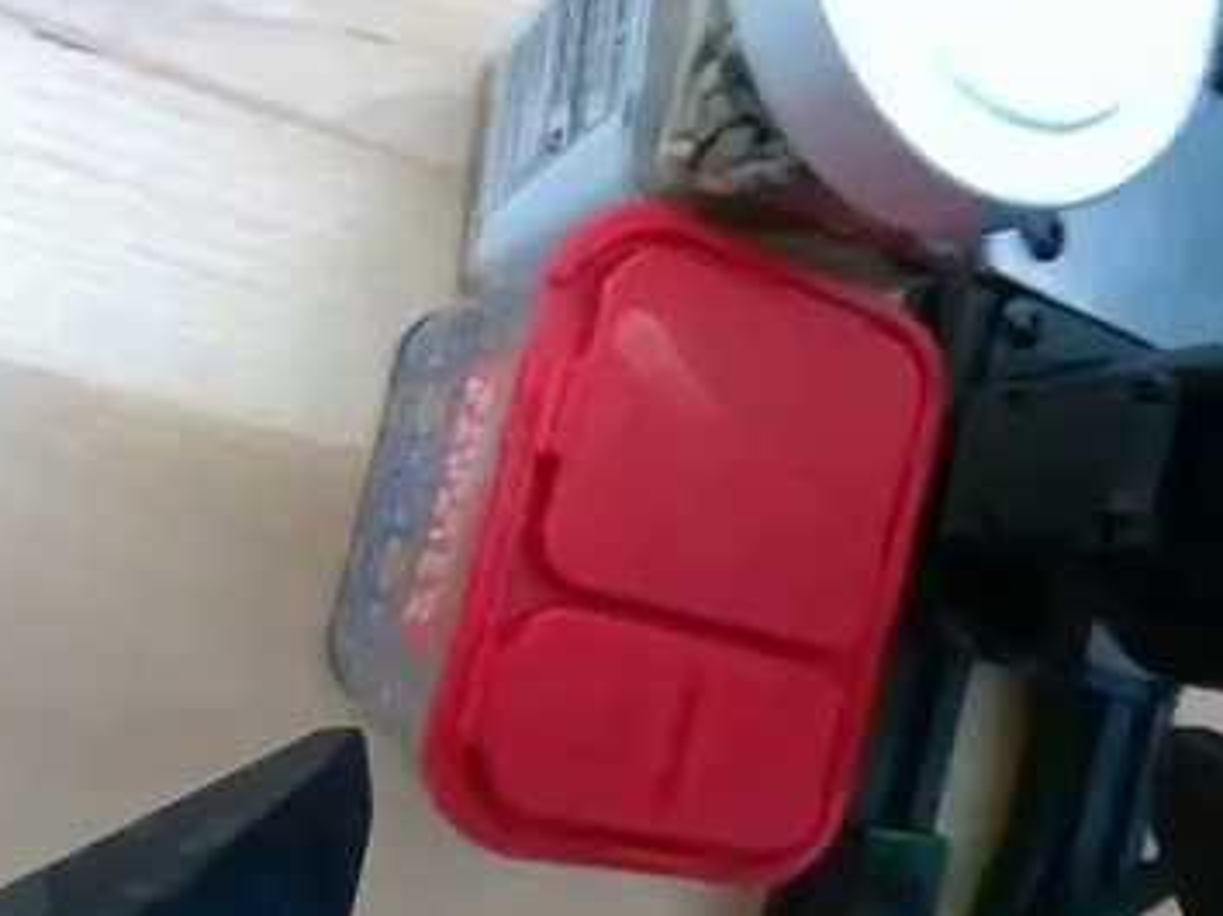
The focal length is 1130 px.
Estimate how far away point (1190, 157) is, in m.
0.200
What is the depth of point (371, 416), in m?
0.178
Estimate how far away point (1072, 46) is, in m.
0.095
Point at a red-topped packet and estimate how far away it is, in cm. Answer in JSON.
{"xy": [671, 603], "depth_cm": 11.6}
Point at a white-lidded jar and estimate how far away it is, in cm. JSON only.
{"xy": [1007, 50], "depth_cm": 9.3}
